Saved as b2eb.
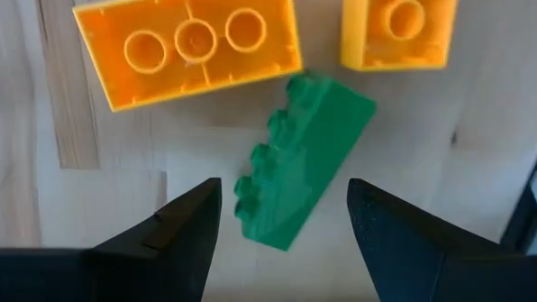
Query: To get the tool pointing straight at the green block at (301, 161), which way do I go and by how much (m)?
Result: right by 0.004 metres, up by 0.014 metres
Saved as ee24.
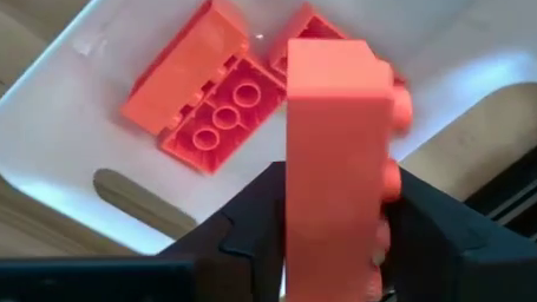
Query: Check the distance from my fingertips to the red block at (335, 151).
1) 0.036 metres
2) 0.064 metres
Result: 1)
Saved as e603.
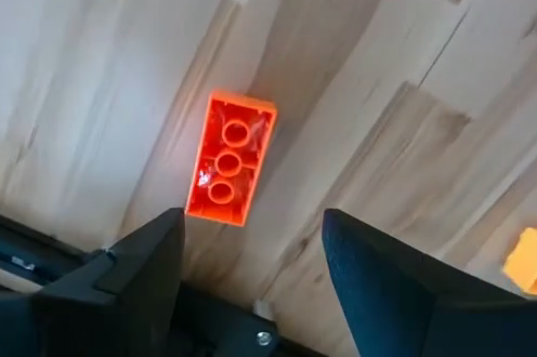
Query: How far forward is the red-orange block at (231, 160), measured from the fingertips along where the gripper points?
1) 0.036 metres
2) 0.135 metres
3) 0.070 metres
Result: 3)
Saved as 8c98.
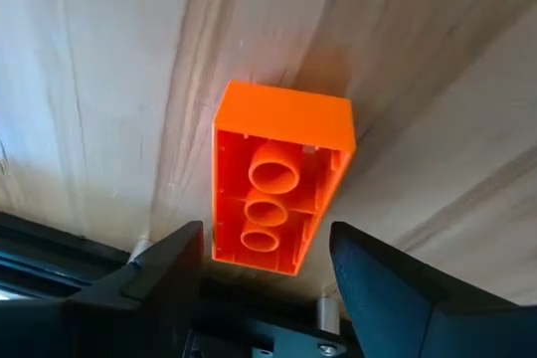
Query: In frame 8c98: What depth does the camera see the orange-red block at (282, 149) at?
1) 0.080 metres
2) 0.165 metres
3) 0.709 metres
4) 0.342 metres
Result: 1)
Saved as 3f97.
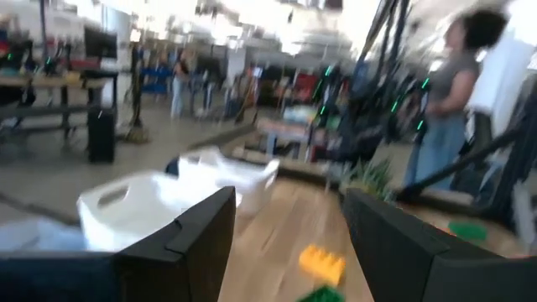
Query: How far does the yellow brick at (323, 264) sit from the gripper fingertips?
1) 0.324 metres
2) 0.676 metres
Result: 1)
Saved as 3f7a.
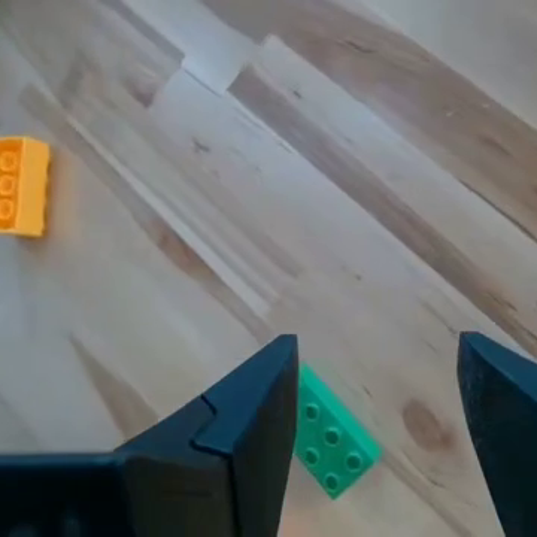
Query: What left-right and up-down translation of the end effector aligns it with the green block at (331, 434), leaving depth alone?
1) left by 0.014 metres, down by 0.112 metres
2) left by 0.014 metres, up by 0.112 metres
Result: 1)
